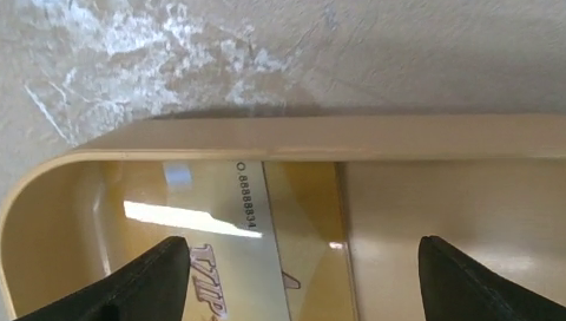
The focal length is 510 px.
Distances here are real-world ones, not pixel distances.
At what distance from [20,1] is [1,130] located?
4.5 cm

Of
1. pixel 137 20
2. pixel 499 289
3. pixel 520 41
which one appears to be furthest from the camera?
pixel 137 20

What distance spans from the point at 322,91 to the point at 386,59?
0.069 feet

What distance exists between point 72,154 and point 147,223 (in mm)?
44

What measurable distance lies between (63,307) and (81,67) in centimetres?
9.8

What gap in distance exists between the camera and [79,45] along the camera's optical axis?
16.7cm

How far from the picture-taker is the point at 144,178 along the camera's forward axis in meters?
0.169

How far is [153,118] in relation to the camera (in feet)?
0.557

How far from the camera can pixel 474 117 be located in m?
0.146

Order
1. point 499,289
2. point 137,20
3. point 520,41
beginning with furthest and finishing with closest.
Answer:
point 137,20 > point 520,41 > point 499,289

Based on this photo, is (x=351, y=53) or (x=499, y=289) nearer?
(x=499, y=289)

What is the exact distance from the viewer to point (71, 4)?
164 mm

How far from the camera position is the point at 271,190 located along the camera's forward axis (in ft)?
0.524

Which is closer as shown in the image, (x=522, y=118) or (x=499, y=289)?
(x=499, y=289)

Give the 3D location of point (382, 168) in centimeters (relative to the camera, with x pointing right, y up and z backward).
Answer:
(3.1, -0.2, -15.6)

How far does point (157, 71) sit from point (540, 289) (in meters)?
0.140

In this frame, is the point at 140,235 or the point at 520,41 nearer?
the point at 520,41

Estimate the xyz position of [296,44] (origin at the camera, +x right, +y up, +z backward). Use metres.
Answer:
(0.004, 0.034, -0.153)

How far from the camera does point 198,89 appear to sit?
16.4 cm

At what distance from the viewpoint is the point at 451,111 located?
150 mm

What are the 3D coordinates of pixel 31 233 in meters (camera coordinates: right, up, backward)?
(-0.076, -0.022, -0.158)

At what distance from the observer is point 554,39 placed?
0.455ft

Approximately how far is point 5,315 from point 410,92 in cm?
18.2
